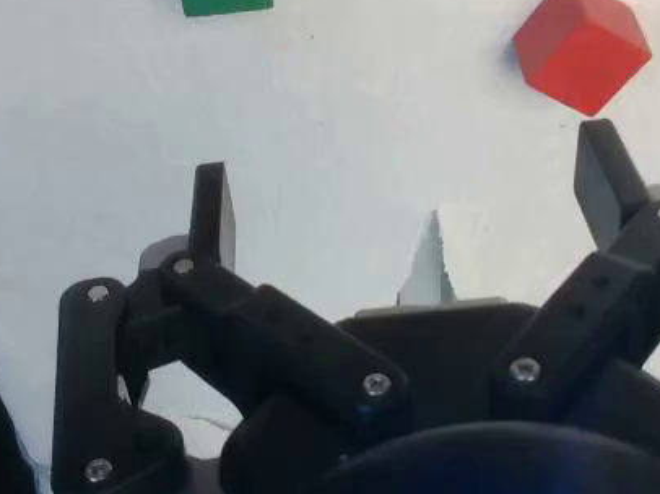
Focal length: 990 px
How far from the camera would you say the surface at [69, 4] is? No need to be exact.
0.58 metres
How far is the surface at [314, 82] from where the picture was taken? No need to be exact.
0.63 metres
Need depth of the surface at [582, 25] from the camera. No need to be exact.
0.54 metres
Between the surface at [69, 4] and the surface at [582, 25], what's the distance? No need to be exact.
0.29 metres
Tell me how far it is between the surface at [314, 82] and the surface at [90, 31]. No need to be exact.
0.14 metres
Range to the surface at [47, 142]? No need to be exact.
0.65 metres
